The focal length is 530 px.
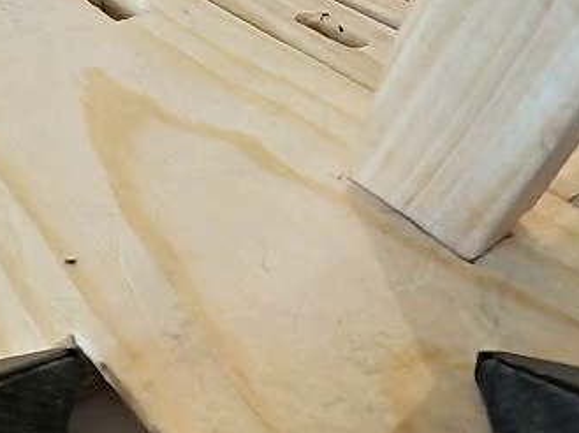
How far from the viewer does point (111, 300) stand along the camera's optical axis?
0.325 feet

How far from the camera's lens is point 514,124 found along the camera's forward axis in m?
0.100

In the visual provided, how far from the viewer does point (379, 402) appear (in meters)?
0.087

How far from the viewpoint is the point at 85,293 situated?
100mm

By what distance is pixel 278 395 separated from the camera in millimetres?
86

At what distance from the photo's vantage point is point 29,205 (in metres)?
0.116

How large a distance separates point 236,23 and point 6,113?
0.078m

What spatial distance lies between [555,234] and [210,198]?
75 mm

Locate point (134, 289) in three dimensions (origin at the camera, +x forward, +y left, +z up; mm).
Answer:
(101, 30, -14)

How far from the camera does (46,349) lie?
0.085m

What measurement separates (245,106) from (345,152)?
31 millimetres

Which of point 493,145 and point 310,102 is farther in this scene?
point 310,102

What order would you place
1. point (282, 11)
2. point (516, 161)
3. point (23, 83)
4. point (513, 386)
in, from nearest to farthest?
point (513, 386) → point (516, 161) → point (23, 83) → point (282, 11)

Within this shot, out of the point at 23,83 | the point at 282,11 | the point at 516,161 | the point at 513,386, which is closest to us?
the point at 513,386

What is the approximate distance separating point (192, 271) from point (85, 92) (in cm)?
6.9

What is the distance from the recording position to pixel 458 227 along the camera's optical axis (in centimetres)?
11.2

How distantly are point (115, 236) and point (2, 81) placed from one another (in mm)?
67

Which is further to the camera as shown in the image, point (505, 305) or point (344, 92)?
point (344, 92)

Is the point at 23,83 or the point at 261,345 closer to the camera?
the point at 261,345

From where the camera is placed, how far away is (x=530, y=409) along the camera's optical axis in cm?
7.7

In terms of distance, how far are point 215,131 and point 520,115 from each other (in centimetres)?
7.0

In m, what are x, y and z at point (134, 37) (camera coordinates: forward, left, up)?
(0.172, 0.046, 0.051)

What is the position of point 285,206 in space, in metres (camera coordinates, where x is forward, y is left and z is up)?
(0.119, 0.001, 0.002)
